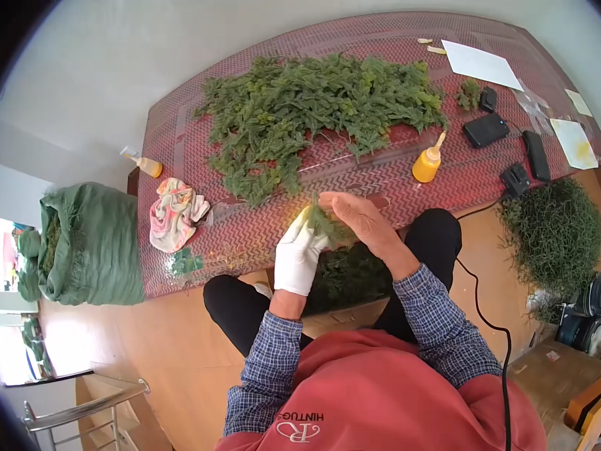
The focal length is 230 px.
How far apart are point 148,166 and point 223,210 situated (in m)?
0.40

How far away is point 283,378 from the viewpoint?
0.34m

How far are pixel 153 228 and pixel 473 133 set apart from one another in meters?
1.02

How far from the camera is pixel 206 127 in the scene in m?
0.72

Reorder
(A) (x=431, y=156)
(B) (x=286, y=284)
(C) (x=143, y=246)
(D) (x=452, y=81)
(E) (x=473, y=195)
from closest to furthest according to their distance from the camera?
(B) (x=286, y=284) → (A) (x=431, y=156) → (E) (x=473, y=195) → (D) (x=452, y=81) → (C) (x=143, y=246)

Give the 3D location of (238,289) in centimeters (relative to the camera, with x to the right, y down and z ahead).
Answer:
(-16.0, 15.8, 55.5)

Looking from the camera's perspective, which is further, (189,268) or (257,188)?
(189,268)

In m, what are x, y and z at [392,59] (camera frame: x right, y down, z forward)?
(0.284, -0.561, 0.574)

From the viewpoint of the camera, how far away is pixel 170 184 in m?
0.67

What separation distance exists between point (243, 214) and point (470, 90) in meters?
0.76

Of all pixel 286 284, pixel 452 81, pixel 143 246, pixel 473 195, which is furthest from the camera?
pixel 143 246

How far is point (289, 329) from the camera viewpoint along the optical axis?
0.35 metres

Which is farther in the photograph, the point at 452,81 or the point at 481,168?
the point at 452,81

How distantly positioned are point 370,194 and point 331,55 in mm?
383

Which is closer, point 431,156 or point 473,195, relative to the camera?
point 431,156

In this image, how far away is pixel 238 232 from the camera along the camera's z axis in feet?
1.94

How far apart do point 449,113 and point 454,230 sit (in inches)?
14.48

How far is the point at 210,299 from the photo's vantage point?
0.52 meters

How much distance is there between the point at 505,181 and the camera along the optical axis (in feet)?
1.36

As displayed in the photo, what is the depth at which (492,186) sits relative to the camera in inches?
17.36

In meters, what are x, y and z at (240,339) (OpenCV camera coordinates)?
(-0.149, 0.265, 0.487)

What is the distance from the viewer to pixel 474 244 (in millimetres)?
833

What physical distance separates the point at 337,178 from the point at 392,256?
0.28 meters
